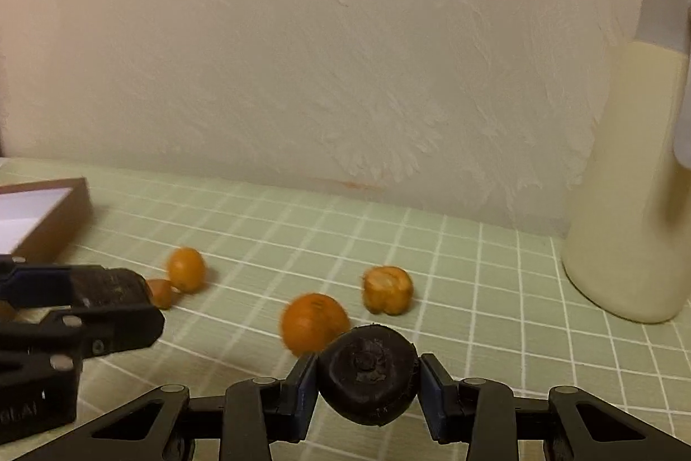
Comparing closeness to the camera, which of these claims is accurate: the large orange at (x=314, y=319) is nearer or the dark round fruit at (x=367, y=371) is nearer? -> the dark round fruit is nearer
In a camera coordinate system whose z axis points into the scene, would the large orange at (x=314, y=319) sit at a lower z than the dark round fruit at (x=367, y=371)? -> no
